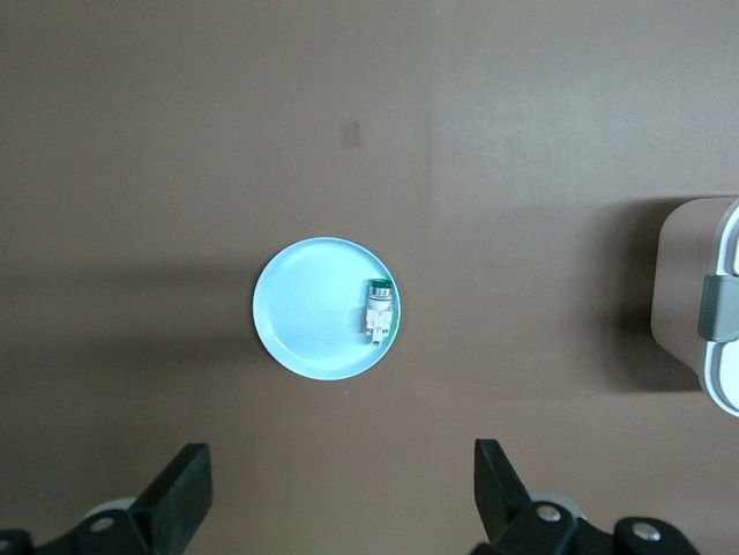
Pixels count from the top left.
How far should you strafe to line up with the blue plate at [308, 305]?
Left by 73 mm

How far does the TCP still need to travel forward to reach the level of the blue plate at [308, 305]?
412 mm

